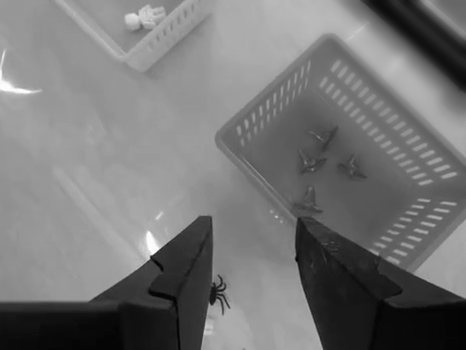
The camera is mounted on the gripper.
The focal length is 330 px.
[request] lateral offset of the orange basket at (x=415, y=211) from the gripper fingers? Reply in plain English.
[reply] It's 13.0 centimeters right.
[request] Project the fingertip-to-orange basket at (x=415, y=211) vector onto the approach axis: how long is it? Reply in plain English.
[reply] 13.1 centimeters in the pointing direction.
